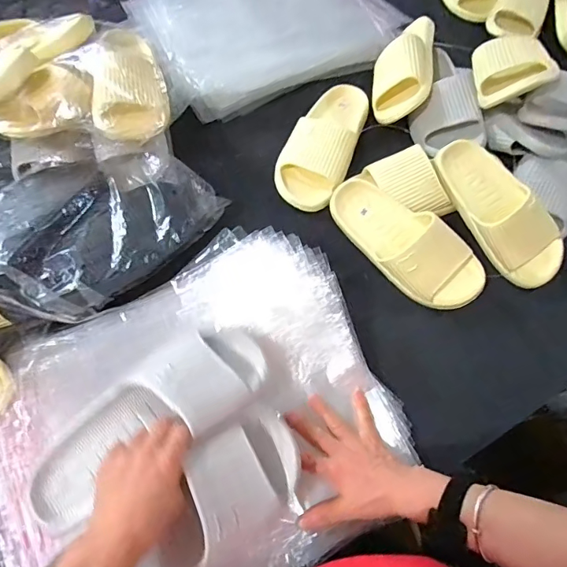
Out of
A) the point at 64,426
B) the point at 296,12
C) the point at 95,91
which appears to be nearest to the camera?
the point at 64,426

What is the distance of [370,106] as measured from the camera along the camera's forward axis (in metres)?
0.780

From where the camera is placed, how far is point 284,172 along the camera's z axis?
700 millimetres

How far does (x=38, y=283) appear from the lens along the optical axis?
488mm

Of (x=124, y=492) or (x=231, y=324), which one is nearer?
(x=124, y=492)

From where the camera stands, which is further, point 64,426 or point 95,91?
point 95,91

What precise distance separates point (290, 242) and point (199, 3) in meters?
0.578

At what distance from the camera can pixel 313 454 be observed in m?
0.507

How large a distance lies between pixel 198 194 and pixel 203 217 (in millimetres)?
42

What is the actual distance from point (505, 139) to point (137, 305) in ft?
1.990

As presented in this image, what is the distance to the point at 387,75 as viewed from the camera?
0.764m

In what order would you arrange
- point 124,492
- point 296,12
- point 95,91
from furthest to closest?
point 296,12 > point 95,91 > point 124,492

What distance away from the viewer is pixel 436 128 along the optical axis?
0.723 metres

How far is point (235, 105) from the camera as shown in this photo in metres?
0.755

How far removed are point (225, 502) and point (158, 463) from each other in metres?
0.075

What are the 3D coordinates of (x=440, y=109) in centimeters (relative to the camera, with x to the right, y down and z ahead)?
(25.3, -28.0, 71.8)

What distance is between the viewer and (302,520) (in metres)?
0.480

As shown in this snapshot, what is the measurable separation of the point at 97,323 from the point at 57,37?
411mm

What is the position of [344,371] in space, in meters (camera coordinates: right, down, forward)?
(0.075, 0.108, 0.549)

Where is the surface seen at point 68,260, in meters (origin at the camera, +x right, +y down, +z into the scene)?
(-0.250, -0.027, 0.517)

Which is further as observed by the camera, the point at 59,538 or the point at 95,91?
the point at 95,91

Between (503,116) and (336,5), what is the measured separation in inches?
16.38

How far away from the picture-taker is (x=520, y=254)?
62.0 cm
